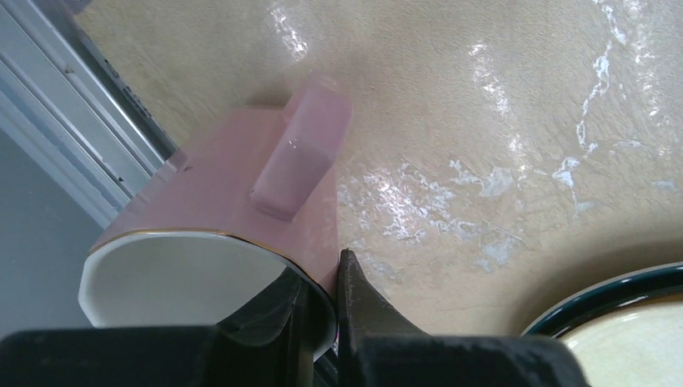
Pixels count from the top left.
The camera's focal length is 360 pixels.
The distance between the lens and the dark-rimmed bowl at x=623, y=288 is 18 centimeters.
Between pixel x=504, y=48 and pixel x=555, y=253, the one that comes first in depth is pixel x=504, y=48.
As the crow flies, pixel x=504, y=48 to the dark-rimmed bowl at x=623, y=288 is 14 centimeters.
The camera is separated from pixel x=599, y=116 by 17 centimeters.
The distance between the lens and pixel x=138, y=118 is 22 centimeters.
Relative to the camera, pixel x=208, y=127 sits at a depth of 21 centimeters.
